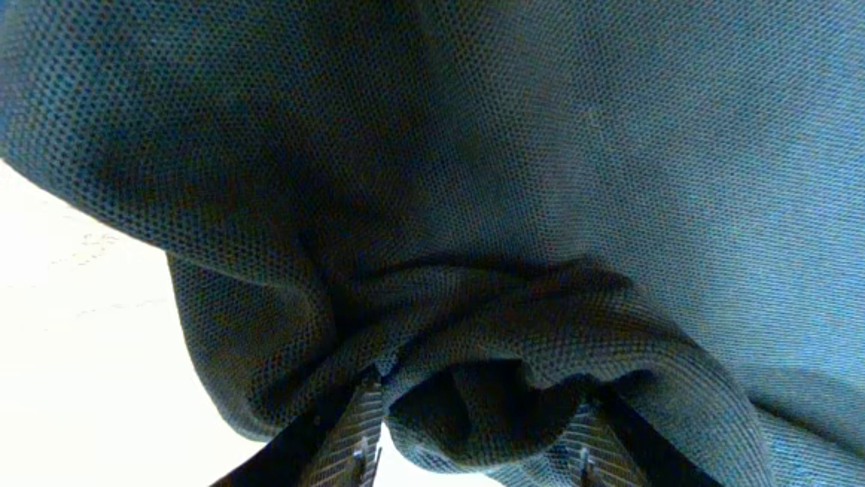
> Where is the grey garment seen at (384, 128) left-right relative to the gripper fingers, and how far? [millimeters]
Laterally, the grey garment seen at (384, 128) lies away from the gripper tips by 16 mm left.
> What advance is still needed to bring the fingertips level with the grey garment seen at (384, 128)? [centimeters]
The approach depth from the fingertips to the grey garment seen at (384, 128) is about 1.4 cm.
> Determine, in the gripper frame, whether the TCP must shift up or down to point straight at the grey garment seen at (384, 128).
To aim directly at the grey garment seen at (384, 128), the end effector must shift, in its own frame, up.
